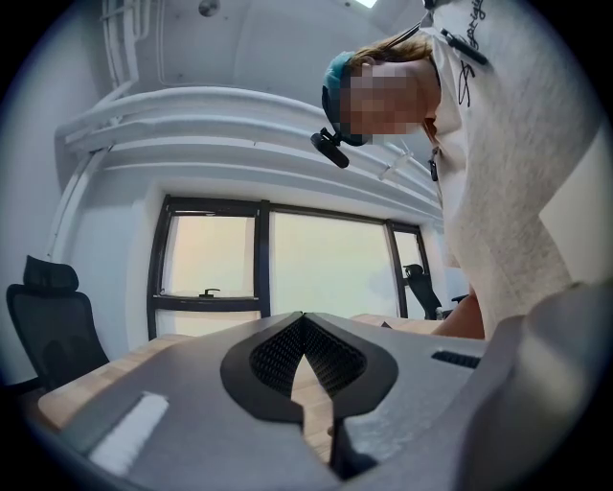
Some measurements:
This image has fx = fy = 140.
From the camera's point of view, is the point at 279,198 more than 200 cm away?

No

If you stretched a string from the point at 214,288 straight to the point at 279,198, how long would it be (cm)?

Approximately 96.1 cm

Which object, the point at 214,288 or the point at 304,300, has more distance to the camera?

The point at 304,300

How far is the point at 217,203 from where the picture was taken (cm)?

Approximately 118.0 cm

Compute the norm of the vector from the point at 304,300 to the point at 190,234. [cm]

Approximately 116.6 cm

Let me know the depth of the point at 252,270. [cm]

Approximately 118.8 cm

How far away does the point at 316,264 sit from the point where this was shot (cm)?

Approximately 141.2 cm

